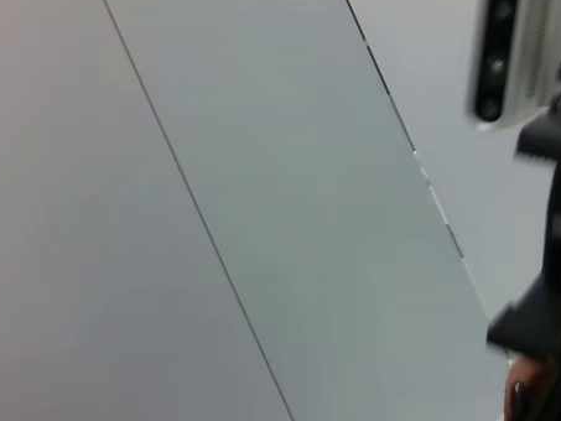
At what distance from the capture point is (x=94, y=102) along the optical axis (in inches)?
20.48

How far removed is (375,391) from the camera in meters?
0.663

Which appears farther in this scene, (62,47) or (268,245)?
(268,245)

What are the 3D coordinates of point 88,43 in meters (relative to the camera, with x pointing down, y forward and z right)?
(-0.118, 0.536, -0.136)

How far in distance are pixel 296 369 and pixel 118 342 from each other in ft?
0.573

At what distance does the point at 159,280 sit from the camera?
509 millimetres

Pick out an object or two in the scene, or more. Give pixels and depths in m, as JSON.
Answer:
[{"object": "wall", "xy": [151, 195], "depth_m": 0.532}]

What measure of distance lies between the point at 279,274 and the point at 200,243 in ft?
0.290

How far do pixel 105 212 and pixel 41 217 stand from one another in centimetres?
5.1

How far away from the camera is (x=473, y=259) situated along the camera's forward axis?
2.911ft

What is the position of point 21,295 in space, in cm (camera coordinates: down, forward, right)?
(4.8, 42.2, -14.8)

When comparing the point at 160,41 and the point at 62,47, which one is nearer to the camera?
the point at 62,47

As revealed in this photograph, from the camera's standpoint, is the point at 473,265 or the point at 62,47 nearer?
the point at 62,47

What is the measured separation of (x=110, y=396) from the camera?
44.6 cm

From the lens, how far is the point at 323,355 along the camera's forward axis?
2.046 feet

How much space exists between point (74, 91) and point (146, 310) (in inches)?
6.18

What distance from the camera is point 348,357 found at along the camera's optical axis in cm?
65.0

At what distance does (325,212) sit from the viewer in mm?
700
